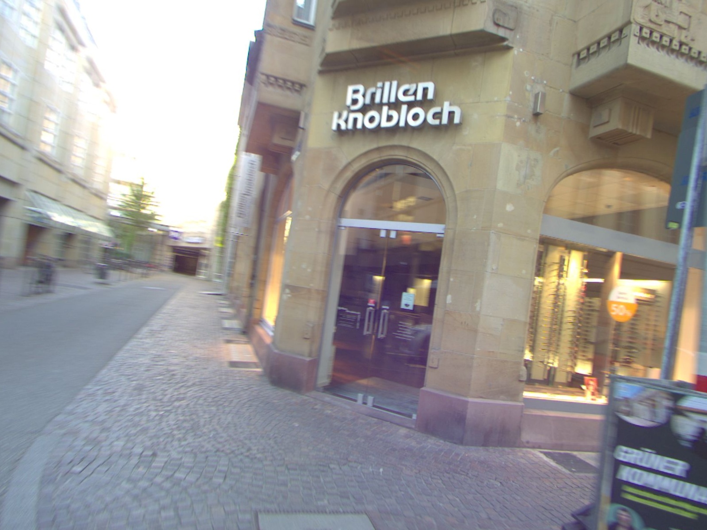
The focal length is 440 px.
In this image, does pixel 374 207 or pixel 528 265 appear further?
pixel 374 207

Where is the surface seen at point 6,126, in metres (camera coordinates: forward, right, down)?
(17.85, -14.57, -5.59)

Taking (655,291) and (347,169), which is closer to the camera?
(347,169)

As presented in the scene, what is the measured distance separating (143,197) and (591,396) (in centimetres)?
3923

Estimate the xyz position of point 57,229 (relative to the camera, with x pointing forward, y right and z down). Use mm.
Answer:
(24858, -17333, -2017)

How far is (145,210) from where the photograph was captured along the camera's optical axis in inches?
1559

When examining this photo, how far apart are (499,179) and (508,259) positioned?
0.84m

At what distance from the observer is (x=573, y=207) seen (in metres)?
8.23

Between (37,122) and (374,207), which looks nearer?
(374,207)

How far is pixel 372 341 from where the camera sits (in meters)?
12.2

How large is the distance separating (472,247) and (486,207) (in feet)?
1.46

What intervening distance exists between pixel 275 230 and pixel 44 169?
19.5 m

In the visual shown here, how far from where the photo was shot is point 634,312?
5.73 meters

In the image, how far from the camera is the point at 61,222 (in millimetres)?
22453

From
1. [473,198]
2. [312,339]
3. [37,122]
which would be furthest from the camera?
[37,122]

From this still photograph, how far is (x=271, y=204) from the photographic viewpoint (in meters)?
9.49

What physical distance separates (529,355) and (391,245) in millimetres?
13786

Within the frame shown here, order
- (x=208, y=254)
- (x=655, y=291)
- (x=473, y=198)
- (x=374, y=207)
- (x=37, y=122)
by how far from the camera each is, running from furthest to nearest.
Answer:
(x=208, y=254) → (x=37, y=122) → (x=374, y=207) → (x=655, y=291) → (x=473, y=198)

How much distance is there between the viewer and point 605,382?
5.88m

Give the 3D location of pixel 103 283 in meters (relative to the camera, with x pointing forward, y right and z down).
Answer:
(20.87, -12.25, 0.87)

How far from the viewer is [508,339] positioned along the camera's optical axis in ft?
15.9

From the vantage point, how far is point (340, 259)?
6.19 meters

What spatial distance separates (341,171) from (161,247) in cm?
5797
